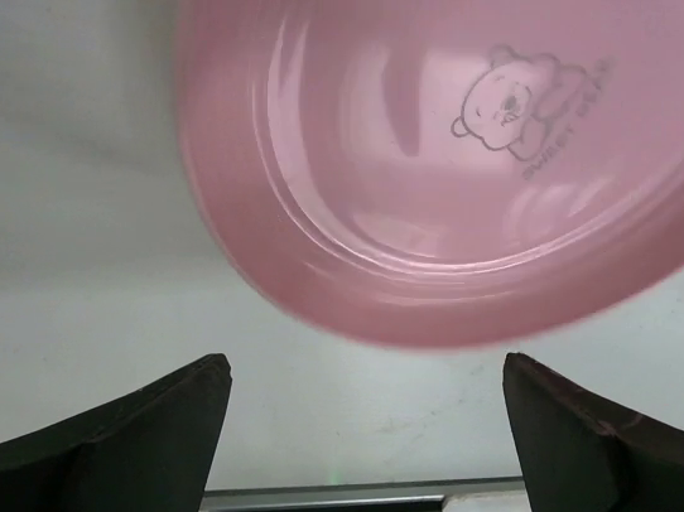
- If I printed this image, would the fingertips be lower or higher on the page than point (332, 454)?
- higher
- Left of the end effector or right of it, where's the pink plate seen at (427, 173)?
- right
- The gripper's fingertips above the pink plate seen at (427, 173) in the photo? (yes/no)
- no
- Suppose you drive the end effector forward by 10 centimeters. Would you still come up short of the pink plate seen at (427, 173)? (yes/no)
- no
